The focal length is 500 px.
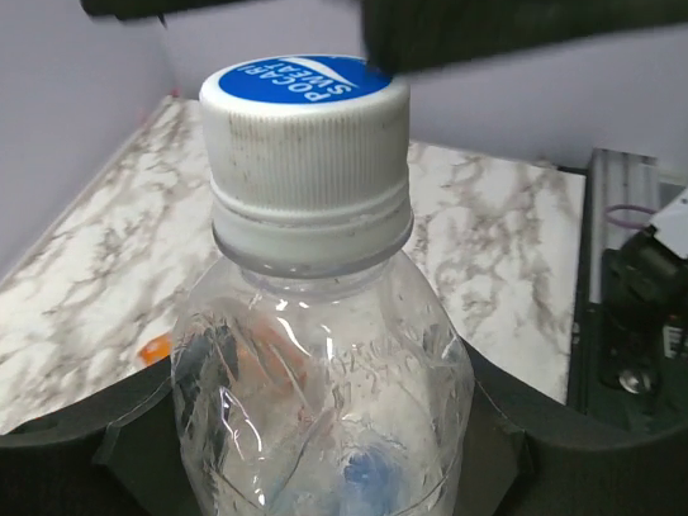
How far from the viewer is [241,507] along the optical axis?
0.083 metres

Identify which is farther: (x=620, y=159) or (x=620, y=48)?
(x=620, y=159)

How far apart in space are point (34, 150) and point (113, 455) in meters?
0.743

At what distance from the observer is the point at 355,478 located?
78mm

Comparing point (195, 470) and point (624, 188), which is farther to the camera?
point (624, 188)

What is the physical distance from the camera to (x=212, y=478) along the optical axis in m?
0.087

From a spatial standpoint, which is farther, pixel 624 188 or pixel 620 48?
pixel 624 188

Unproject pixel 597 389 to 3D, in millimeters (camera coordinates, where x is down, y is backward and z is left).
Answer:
(144, -531, -277)

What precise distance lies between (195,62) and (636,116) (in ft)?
2.391

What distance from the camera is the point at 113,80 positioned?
79.0cm

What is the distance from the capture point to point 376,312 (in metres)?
0.081

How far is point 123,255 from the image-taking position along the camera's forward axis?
680 millimetres

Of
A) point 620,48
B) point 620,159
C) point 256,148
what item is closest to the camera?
point 256,148

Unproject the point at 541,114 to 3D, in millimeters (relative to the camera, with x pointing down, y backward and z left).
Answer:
(-220, -759, -303)

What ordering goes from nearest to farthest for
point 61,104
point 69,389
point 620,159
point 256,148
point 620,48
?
point 256,148, point 69,389, point 620,48, point 61,104, point 620,159

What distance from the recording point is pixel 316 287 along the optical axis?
0.078 metres

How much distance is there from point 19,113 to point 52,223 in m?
0.157

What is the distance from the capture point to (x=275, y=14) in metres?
0.775

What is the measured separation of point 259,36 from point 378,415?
84.1 cm

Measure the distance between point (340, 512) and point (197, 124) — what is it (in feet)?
2.830

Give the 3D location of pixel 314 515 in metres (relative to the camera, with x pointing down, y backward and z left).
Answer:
(0.042, -0.079, 0.005)

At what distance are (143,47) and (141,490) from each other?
90.5 centimetres

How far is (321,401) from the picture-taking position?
7.7 cm
